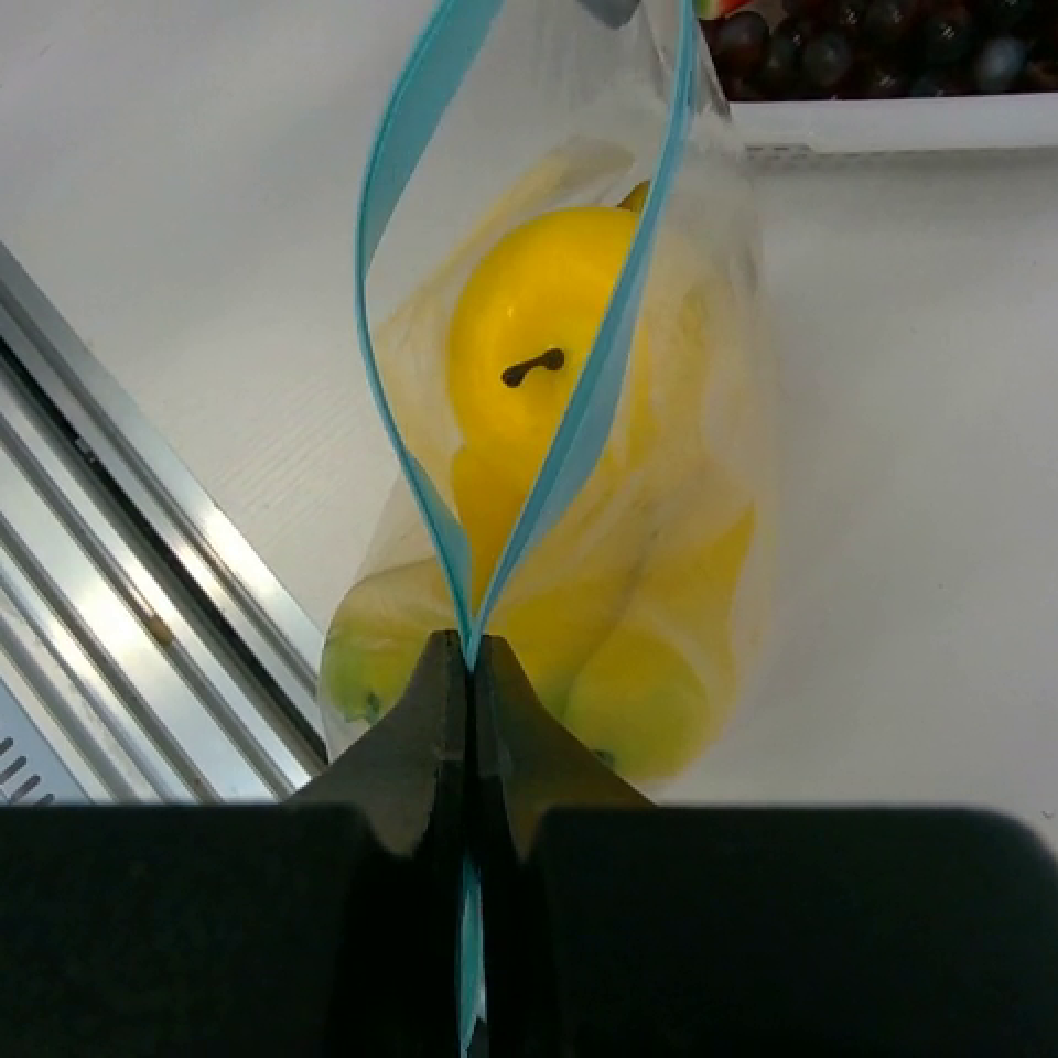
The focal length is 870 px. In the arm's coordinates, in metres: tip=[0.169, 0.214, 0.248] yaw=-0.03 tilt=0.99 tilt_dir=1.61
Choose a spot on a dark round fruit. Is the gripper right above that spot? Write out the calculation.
Dark round fruit: pixel (997, 67)
Where the gripper would land: (536, 642)
Error right in the picture ≈ 0.179 m
Error up in the picture ≈ 0.210 m
Picture right, in the arm's axes = (cos(yaw), sin(yaw)) = (cos(-0.03), sin(-0.03)) = (1.000, -0.030)
Picture up, in the arm's axes = (-sin(yaw), cos(yaw)) = (0.030, 1.000)
Move = error right × picture right + error up × picture up = 0.179 × (1.000, -0.030) + 0.210 × (0.030, 1.000) = (0.185, 0.205) m
Target = tip + move = (0.169, 0.214) + (0.185, 0.205) = (0.354, 0.419) m
Length of the move = √(0.185² + 0.205²) = 0.276 m
Lined up (within 0.02 m)? 0.276 ≥ 0.02, so no
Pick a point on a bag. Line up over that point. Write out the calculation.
Bag: pixel (556, 241)
Where the gripper would land: (536, 642)
Error right in the picture ≈ 0.015 m
Error up in the picture ≈ 0.101 m
Picture right, in the arm's axes = (cos(yaw), sin(yaw)) = (cos(-0.03), sin(-0.03)) = (1.000, -0.030)
Picture up, in the arm's axes = (-sin(yaw), cos(yaw)) = (0.030, 1.000)
Move = error right × picture right + error up × picture up = 0.015 × (1.000, -0.030) + 0.101 × (0.030, 1.000) = (0.018, 0.101) m
Target = tip + move = (0.169, 0.214) + (0.018, 0.101) = (0.187, 0.315) m
Length of the move = √(0.018² + 0.101²) = 0.103 m
Already lined up (within 0.02 m)? 0.103 ≥ 0.02, so no
